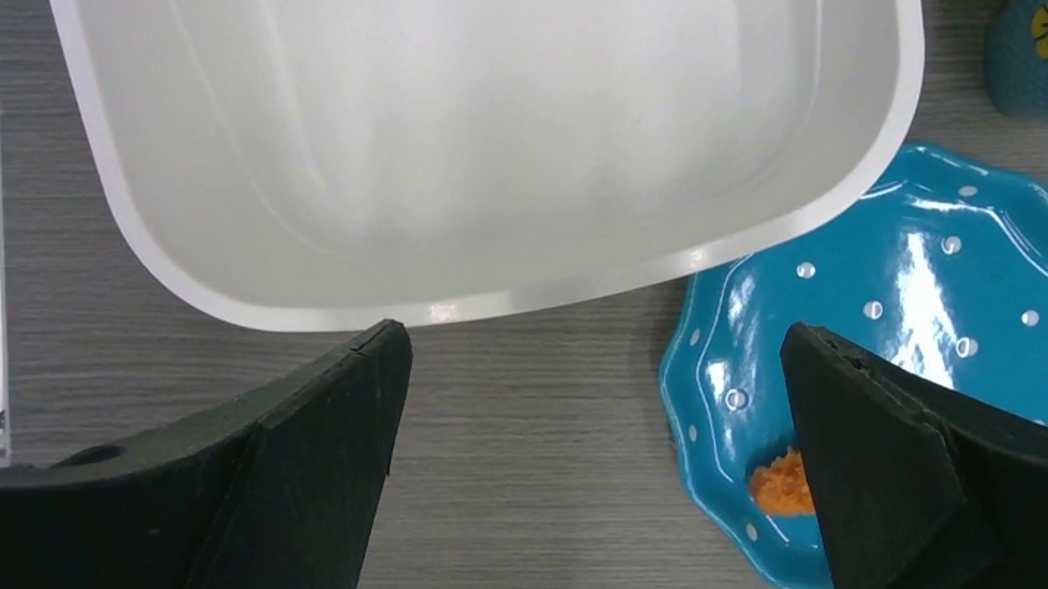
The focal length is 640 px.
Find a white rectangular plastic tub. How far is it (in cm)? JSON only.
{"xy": [481, 296], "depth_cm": 20.3}
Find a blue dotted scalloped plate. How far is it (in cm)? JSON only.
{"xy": [935, 289], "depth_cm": 27.3}
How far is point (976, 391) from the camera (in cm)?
27.4
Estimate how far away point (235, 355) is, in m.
0.290
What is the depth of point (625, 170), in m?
0.279
